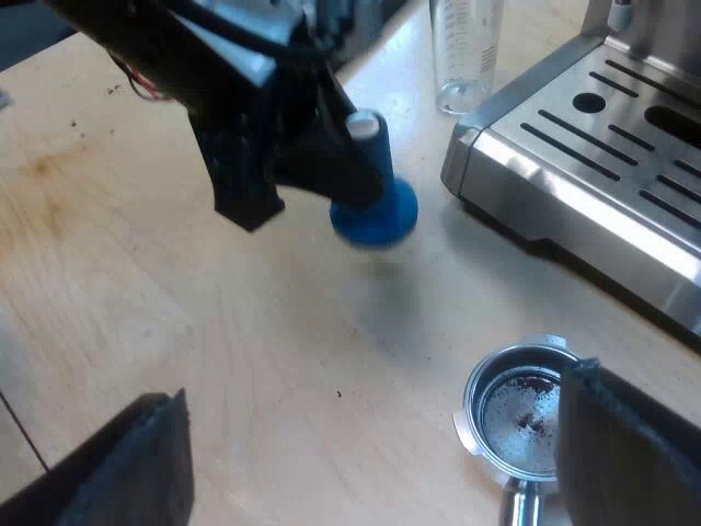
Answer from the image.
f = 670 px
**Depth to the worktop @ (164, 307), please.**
40.8 cm

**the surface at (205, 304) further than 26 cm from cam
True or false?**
True

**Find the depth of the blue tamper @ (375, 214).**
36.0 cm

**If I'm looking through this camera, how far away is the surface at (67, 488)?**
7.5 cm

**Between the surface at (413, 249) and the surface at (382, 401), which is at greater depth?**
The surface at (413, 249)

